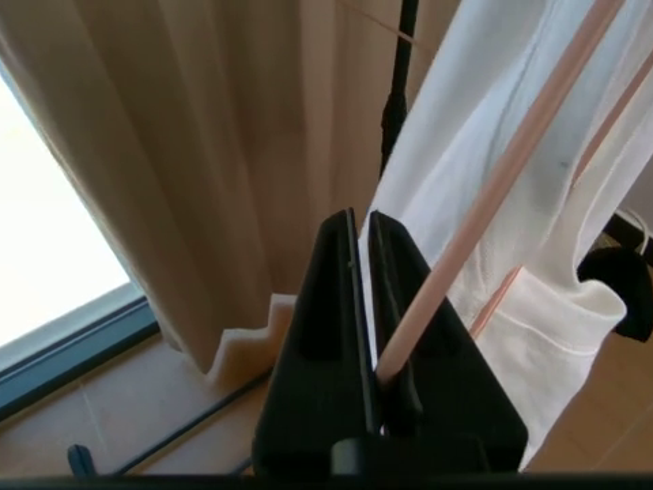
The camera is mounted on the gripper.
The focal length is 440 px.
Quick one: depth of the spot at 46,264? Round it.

117 centimetres

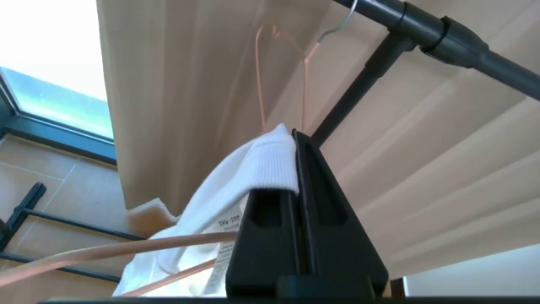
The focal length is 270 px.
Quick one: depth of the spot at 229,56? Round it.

58 centimetres

